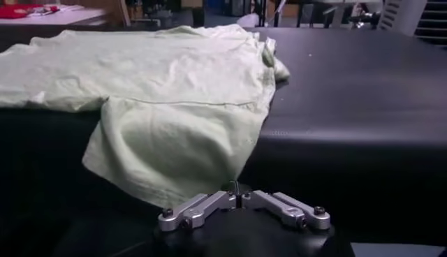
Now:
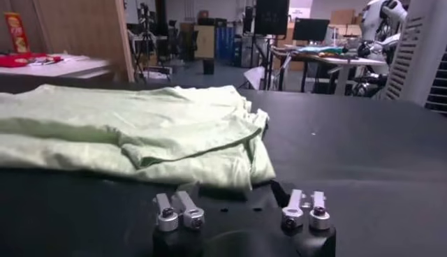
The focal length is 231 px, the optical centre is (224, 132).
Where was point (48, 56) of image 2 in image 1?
[45, 7]
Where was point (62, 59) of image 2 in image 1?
[58, 9]
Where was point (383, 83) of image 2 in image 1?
[376, 21]
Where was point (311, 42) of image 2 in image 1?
out of view
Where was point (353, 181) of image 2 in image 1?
[339, 79]
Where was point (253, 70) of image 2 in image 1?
[246, 17]
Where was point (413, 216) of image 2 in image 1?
[377, 93]
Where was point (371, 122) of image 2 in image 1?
[358, 46]
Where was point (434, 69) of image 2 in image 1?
[423, 3]
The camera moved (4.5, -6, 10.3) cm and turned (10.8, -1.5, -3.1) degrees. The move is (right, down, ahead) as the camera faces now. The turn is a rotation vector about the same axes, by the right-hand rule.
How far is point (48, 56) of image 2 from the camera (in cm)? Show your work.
Match in image 1: (45, 7)
Lens distortion: small
Corrected for the turn = (45, 7) rotated by (-10.8, 1.5, 3.1) degrees = (73, 52)
Disparity in x = 73 - 48 = 25 px
Pixels from centre = 73 - 224 = -151 px
Depth = (focal length * move right - pixels from centre * move ahead) / disparity = (231 * 4.5 - (-151) * 10.3) / 25 = (1039.5 - (-1555.3)) / 25 = 2594.8 / 25 = 103.8 cm
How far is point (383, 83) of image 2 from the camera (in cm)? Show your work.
Match in image 1: (376, 21)
Lens distortion: small
Corrected for the turn = (376, 21) rotated by (-10.8, 1.5, 3.1) degrees = (379, 77)
Disparity in y = 77 - 83 = -6 px, too small to triangulate
Estimated depth ~ 130.6 cm
